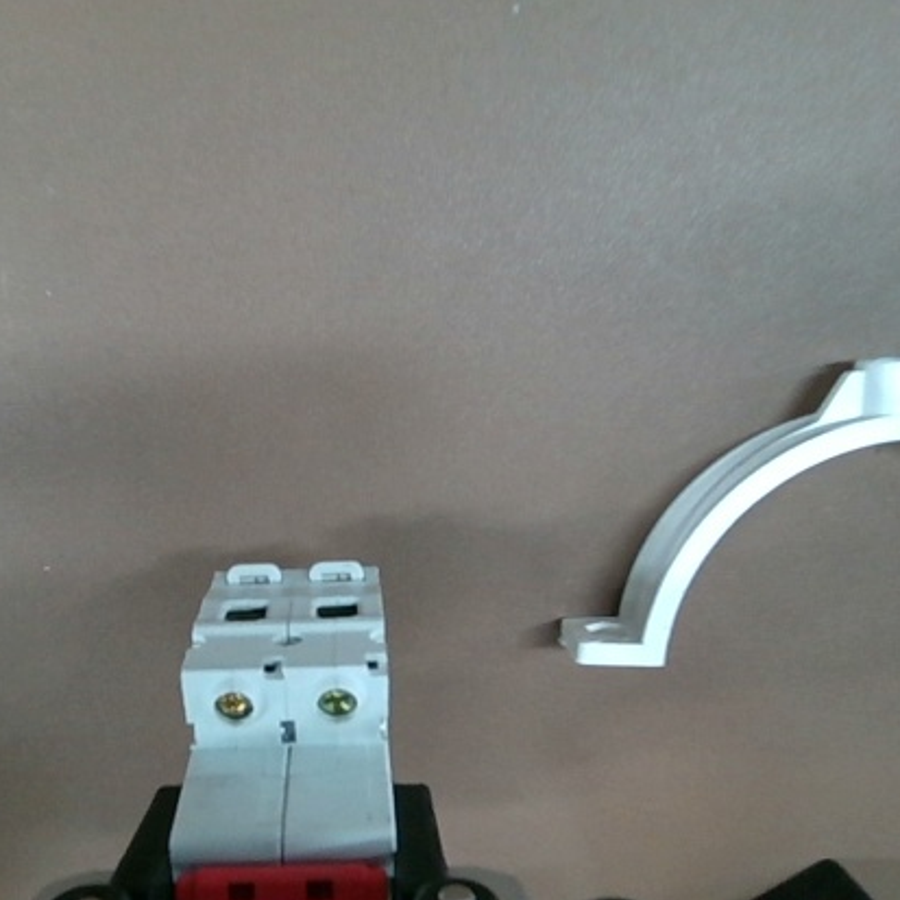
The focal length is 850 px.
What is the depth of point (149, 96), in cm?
19.3
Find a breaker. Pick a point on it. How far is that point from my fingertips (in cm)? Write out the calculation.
Where the fingertips would meet: pixel (291, 829), depth ≈ 16.4 cm
Breaker: pixel (282, 846), depth ≈ 13.2 cm
Ahead = object depth - fingertip depth = 13.2 - 16.4 = -3.2 cm
Right of the fingertips ≈ 0.1 cm
Down from the fingertips ≈ -0.9 cm
Distance = sqrt(ahead^2 + right^2 + down^2) = sqrt((-3.2)^2 + 0.1^2 + (-0.9)^2) = 3.3 cm
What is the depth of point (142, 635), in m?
0.23
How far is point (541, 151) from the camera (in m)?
0.20
